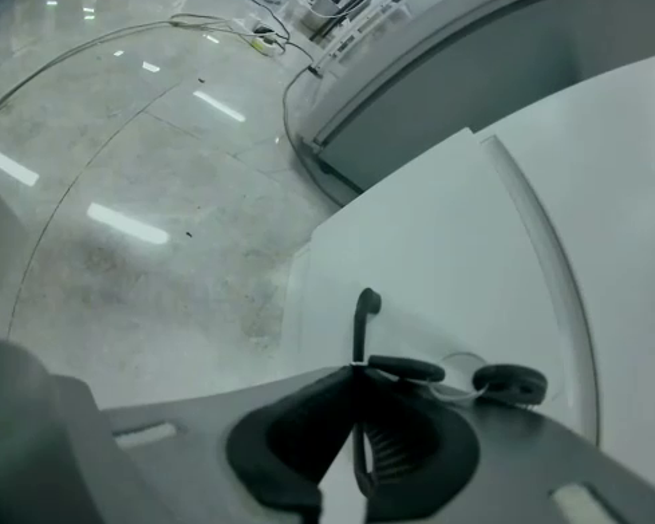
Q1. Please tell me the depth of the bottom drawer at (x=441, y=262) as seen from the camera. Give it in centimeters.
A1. 10.9 cm

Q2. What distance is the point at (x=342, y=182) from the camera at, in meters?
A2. 0.460 m

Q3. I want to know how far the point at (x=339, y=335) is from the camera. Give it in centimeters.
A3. 15.0 cm

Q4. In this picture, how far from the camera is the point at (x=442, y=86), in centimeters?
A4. 21.9 cm

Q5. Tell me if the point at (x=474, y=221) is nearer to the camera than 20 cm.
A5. Yes

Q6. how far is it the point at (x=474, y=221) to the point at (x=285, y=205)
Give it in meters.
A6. 0.293 m

